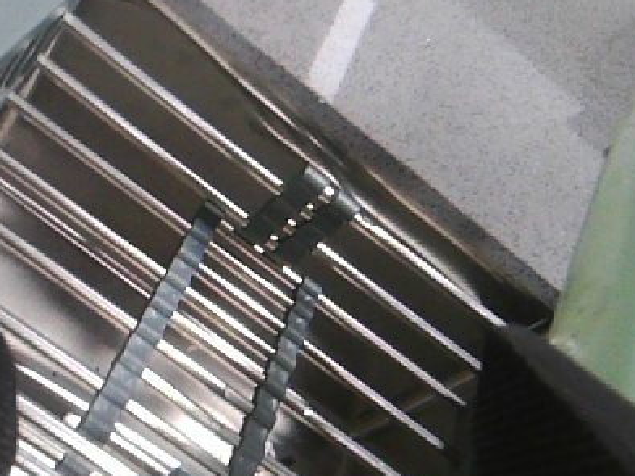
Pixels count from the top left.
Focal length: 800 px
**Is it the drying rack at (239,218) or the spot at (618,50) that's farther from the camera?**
spot at (618,50)

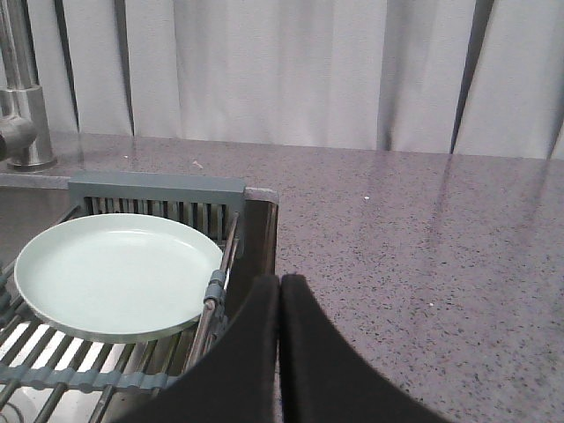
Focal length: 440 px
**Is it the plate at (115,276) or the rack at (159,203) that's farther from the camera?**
rack

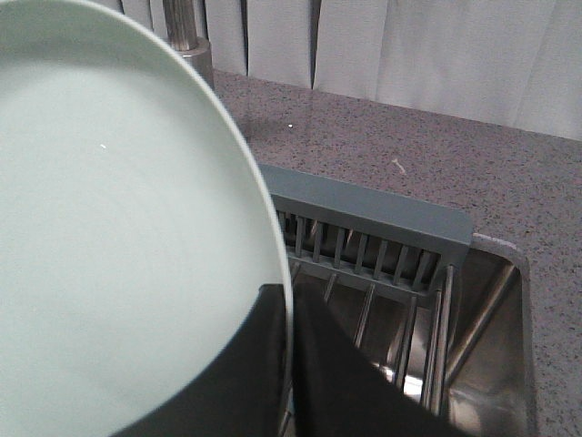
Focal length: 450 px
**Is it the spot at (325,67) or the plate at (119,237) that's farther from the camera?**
spot at (325,67)

